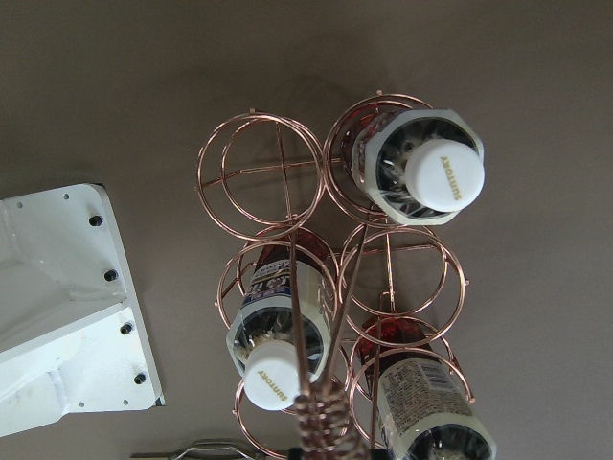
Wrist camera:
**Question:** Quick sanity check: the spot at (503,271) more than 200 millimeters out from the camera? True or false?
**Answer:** True.

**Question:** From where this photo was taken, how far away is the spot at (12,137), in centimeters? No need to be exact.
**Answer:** Looks like 47 centimeters.

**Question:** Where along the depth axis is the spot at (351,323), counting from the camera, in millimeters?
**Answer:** It's roughly 418 millimeters from the lens.

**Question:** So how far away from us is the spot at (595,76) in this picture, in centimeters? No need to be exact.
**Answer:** Depth: 36 centimeters.

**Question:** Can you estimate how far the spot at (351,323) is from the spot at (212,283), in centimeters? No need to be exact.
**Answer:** Just about 15 centimeters.

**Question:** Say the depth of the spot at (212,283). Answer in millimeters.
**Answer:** Its depth is about 464 millimeters.

